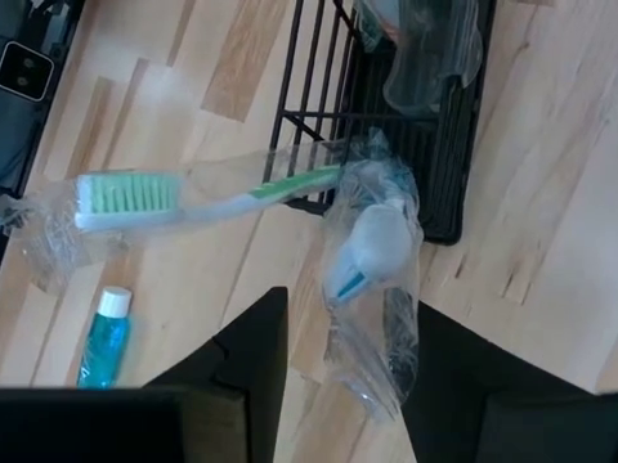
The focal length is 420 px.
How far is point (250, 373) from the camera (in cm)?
6.3
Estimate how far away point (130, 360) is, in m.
0.347
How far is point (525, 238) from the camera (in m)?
0.230
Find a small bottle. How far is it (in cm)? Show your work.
Location: (108, 333)
Edges: (89, 334), (125, 345)
Size in pixels = √((125 − 89)² + (345 − 334)²) = 38 px
Actual size ≈ 3.0 cm
Distance = focal length × actual size ÷ size in pixels = 420 × 3.0 ÷ 38 = 33.2 cm
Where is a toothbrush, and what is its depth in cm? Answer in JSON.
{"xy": [129, 199], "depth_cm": 11.4}
